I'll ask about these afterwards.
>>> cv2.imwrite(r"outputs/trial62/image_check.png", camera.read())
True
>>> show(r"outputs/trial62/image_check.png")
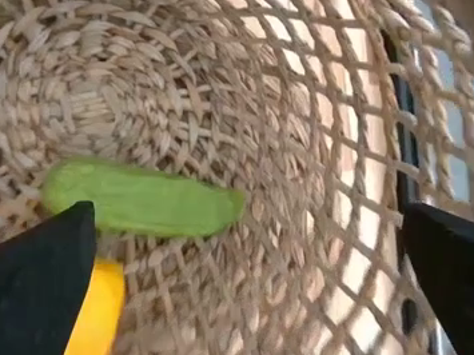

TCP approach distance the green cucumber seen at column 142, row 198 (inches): 5.5
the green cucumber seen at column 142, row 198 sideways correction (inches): left by 2.2
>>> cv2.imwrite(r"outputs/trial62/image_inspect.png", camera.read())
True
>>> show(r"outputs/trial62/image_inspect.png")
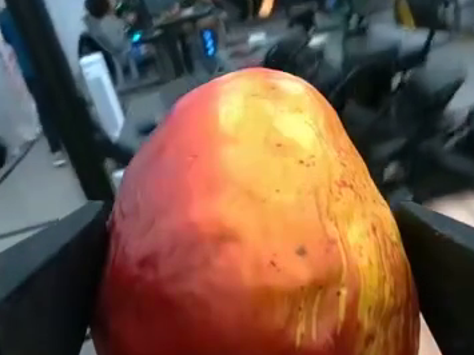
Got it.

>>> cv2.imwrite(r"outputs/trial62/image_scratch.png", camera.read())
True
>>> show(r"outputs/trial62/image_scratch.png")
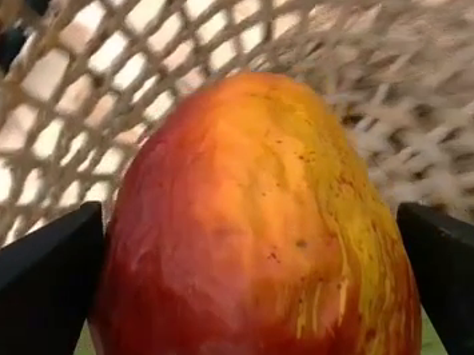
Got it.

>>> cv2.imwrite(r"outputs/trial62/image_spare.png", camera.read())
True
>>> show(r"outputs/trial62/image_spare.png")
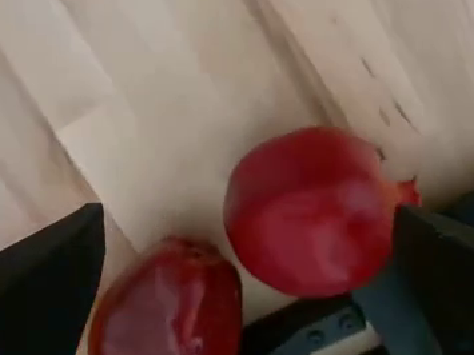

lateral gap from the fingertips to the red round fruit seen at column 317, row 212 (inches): right by 1.2
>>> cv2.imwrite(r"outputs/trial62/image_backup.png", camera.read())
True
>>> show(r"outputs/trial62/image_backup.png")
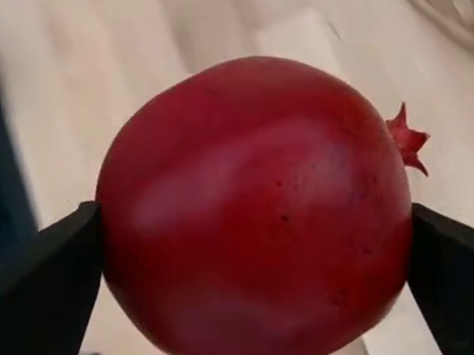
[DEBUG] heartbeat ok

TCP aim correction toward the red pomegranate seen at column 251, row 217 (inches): left by 0.1, up by 0.6
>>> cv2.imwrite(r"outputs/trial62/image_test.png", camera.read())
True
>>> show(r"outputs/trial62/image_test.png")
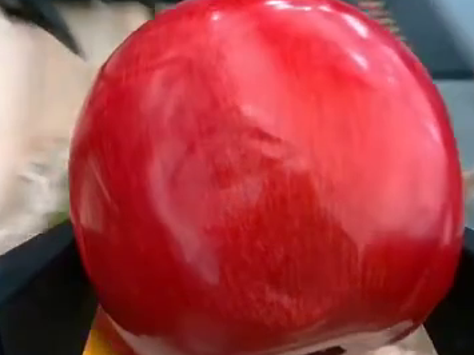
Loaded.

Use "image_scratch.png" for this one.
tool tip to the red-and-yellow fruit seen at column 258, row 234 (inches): 1.3
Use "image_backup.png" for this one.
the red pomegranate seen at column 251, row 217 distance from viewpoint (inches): 3.2
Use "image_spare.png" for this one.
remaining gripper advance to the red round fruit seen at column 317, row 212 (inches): 2.2
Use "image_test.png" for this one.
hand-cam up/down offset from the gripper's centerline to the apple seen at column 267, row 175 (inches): up by 1.1
